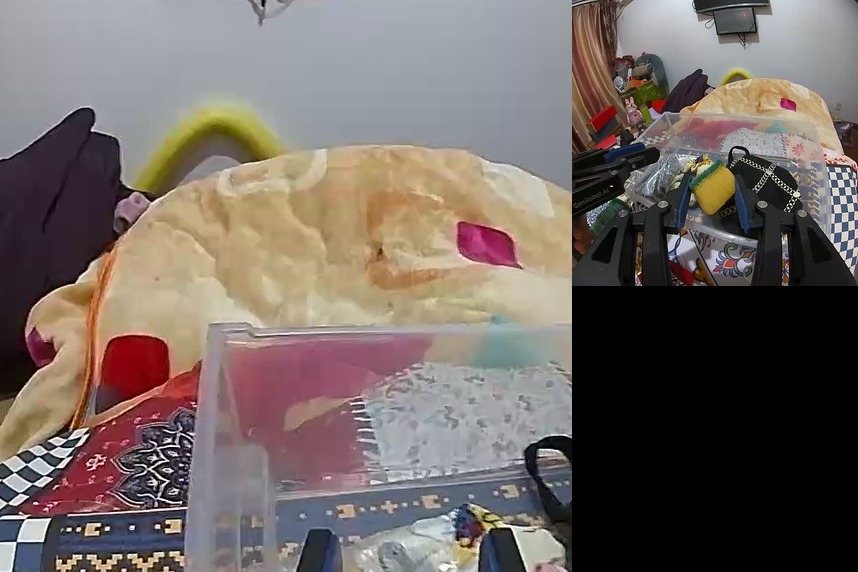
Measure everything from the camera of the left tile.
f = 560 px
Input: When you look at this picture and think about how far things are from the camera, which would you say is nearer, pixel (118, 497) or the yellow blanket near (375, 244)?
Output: pixel (118, 497)
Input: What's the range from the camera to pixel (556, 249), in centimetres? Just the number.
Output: 69.6
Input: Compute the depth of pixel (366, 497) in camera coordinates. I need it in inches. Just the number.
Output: 8.6
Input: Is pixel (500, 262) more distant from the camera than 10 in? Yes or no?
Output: Yes.
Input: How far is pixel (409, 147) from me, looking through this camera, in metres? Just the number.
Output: 0.773
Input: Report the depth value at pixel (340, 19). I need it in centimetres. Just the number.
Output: 132.3
